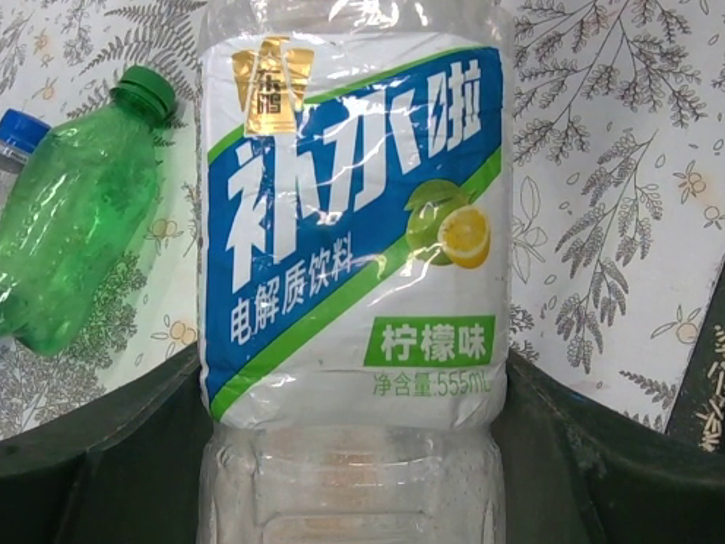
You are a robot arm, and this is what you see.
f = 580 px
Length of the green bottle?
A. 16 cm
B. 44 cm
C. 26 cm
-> A. 16 cm
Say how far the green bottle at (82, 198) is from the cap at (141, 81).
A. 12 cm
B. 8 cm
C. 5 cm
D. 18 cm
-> B. 8 cm
